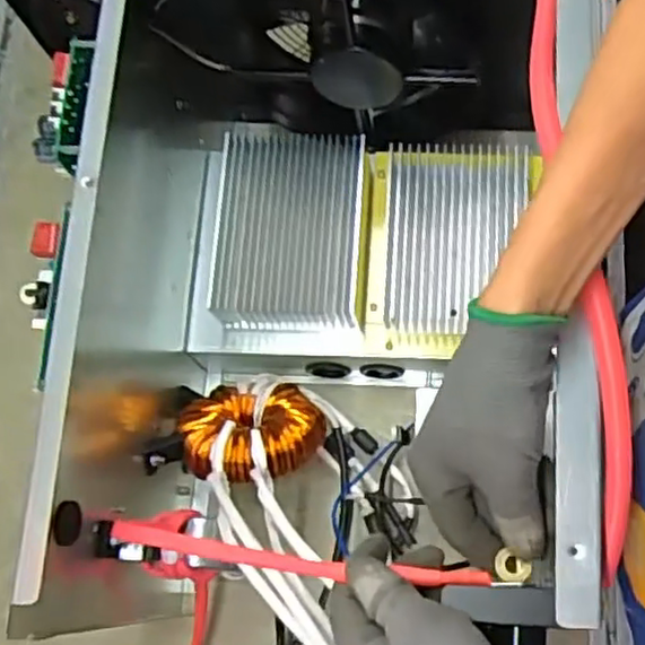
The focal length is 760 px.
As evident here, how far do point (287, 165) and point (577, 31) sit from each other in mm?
263

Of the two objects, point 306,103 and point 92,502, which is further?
point 306,103

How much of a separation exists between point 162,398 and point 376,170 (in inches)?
11.10

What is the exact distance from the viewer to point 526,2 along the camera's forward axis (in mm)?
612

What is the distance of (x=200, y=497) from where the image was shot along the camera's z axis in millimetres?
707

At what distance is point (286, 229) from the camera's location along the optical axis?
0.671 m

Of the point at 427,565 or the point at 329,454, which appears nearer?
the point at 427,565

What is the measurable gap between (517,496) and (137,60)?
503mm

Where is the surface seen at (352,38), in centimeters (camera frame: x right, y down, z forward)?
(2.8, -22.2, 62.7)

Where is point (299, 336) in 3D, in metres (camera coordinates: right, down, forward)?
(-0.017, 0.014, 0.674)

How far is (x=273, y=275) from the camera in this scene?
0.652 meters

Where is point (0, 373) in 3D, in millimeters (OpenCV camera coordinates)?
(-305, 53, 786)

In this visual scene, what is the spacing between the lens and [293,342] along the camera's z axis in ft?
2.216

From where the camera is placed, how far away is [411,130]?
784 mm

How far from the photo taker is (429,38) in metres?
0.654

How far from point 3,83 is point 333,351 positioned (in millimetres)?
496

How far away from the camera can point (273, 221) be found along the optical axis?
0.673 m

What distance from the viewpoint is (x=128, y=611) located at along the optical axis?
0.663 m

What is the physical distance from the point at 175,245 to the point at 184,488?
21.5cm

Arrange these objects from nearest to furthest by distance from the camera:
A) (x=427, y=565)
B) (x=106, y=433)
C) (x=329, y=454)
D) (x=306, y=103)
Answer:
(x=427, y=565)
(x=106, y=433)
(x=329, y=454)
(x=306, y=103)

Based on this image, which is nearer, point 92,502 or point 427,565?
point 427,565

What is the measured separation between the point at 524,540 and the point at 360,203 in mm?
374

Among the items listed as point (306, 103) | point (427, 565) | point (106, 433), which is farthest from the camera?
point (306, 103)
